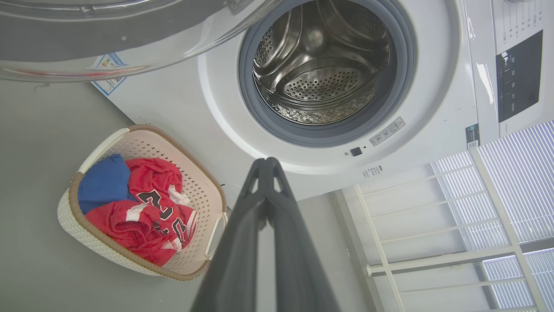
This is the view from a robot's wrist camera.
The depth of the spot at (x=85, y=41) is 22.3 centimeters.
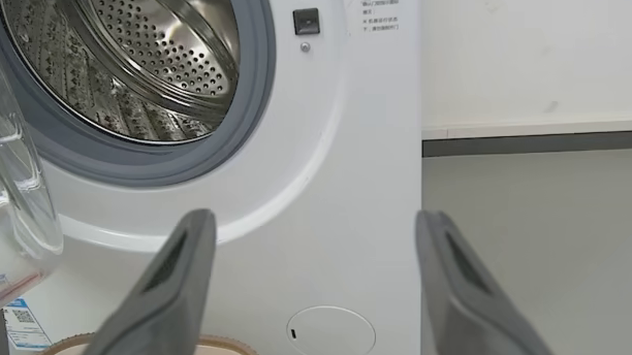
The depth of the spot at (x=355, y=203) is 52.8 centimeters.
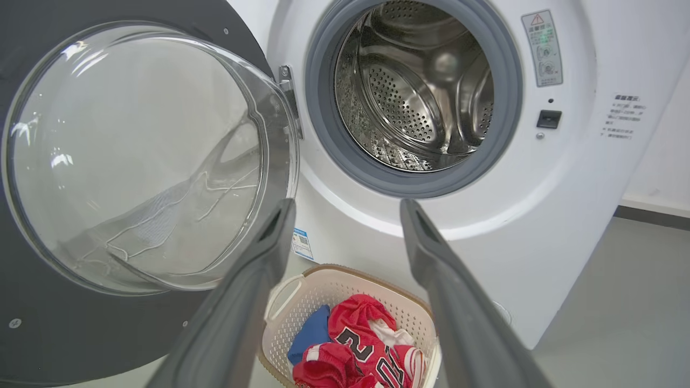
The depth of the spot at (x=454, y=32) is 62.7 centimeters.
